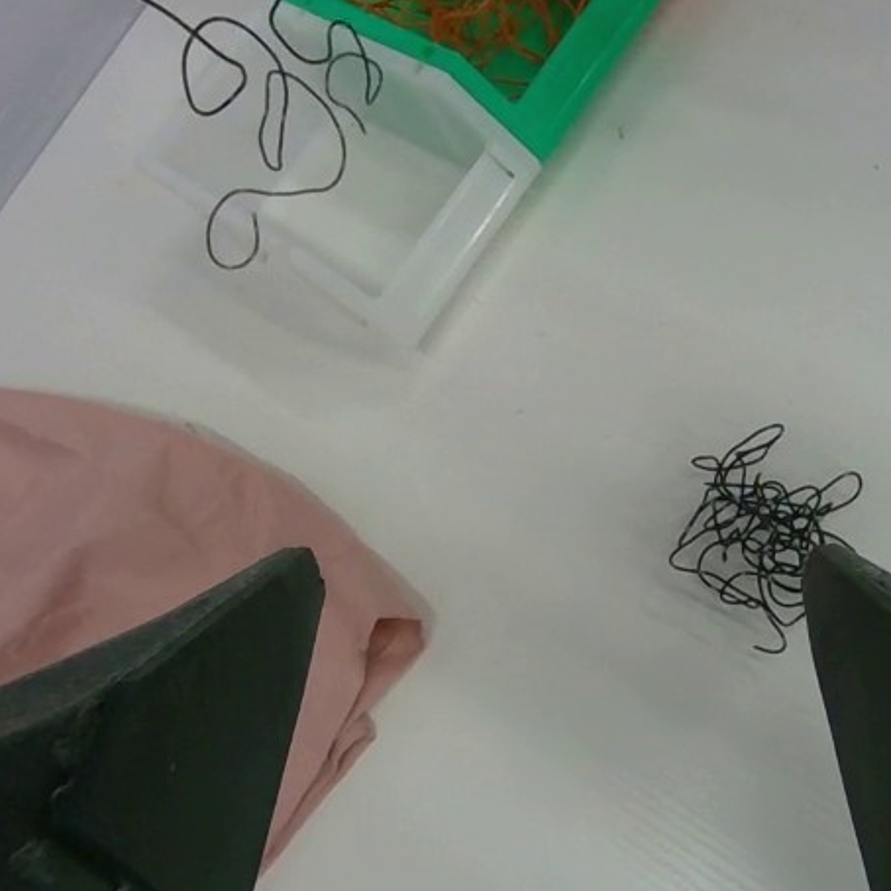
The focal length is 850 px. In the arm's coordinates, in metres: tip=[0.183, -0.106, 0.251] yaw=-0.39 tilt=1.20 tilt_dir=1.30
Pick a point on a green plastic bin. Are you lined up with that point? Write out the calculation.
Green plastic bin: at (536, 118)
Spot straight below the gripper: (735, 653)
Gap right in the image ~ -0.078 m
Gap up in the image ~ 0.267 m
Image right, in the arm's axes = (cos(yaw), sin(yaw)) = (cos(-0.39), sin(-0.39)) = (0.925, -0.380)
Image up, in the arm's axes = (-sin(yaw), cos(yaw)) = (0.380, 0.925)
Move = gap right * image right + gap up * image up = -0.078 * (0.925, -0.380) + 0.267 * (0.380, 0.925) = (0.029, 0.277) m
Goal = tip + move = (0.183, -0.106) + (0.029, 0.277) = (0.212, 0.171) m
Length of the move = sqrt(0.029**2 + 0.277**2) = 0.279 m
Lined up (within 0.02 m)? 0.279 >= 0.02, so no
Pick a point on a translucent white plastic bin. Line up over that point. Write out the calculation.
Translucent white plastic bin: at (381, 238)
Spot straight below the gripper: (735, 653)
Gap right in the image ~ -0.185 m
Gap up in the image ~ 0.237 m
Image right, in the arm's axes = (cos(yaw), sin(yaw)) = (cos(-0.39), sin(-0.39)) = (0.925, -0.380)
Image up, in the arm's axes = (-sin(yaw), cos(yaw)) = (0.380, 0.925)
Move = gap right * image right + gap up * image up = -0.185 * (0.925, -0.380) + 0.237 * (0.380, 0.925) = (-0.081, 0.290) m
Goal = tip + move = (0.183, -0.106) + (-0.081, 0.290) = (0.102, 0.184) m
Length of the move = sqrt((-0.081)**2 + 0.290**2) = 0.301 m
Lined up before moving (within 0.02 m)? 0.301 >= 0.02, so no
